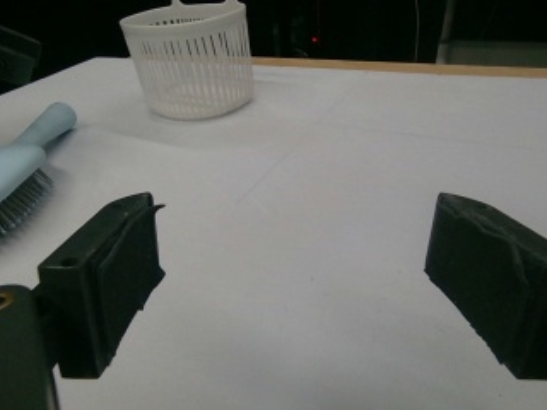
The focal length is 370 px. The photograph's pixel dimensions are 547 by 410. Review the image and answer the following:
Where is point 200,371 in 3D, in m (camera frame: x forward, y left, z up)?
(0.160, 0.032, -0.072)

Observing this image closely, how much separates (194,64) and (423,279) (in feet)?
0.889

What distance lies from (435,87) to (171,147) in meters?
0.271

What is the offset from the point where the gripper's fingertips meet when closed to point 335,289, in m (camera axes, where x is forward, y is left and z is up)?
(0.076, -0.026, -0.036)

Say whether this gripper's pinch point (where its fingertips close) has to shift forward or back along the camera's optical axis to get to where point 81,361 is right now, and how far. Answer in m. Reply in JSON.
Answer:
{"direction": "back", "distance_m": 0.044}

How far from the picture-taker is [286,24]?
172.2cm

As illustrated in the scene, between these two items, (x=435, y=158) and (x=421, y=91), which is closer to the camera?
(x=435, y=158)

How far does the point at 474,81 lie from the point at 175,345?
1.261ft

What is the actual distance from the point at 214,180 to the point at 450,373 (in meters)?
0.197

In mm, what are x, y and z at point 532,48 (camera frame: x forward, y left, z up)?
(1311, -902, 545)

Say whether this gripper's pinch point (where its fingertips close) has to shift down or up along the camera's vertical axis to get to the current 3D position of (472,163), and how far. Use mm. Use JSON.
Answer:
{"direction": "up", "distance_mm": 36}

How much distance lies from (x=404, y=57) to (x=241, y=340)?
5.372ft

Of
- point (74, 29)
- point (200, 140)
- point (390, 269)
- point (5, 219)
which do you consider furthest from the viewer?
point (74, 29)

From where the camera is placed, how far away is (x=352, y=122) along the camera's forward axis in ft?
1.112

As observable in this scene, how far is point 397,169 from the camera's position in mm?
269

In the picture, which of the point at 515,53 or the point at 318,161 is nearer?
the point at 318,161

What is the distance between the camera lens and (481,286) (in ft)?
0.265

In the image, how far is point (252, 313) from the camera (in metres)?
0.182

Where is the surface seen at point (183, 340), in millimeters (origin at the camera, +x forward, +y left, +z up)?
(173, 42, -64)

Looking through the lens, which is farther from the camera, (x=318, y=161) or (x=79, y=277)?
(x=318, y=161)

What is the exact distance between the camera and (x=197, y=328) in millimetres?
178

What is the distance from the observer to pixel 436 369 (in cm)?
15.1

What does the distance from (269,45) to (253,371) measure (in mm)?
1771

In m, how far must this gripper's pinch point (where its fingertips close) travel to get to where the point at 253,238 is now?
0.116

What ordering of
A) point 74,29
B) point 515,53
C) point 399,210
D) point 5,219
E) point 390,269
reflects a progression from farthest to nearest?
point 515,53, point 74,29, point 5,219, point 399,210, point 390,269

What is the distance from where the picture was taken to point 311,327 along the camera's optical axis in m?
0.173

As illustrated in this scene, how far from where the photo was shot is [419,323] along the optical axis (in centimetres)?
16.9
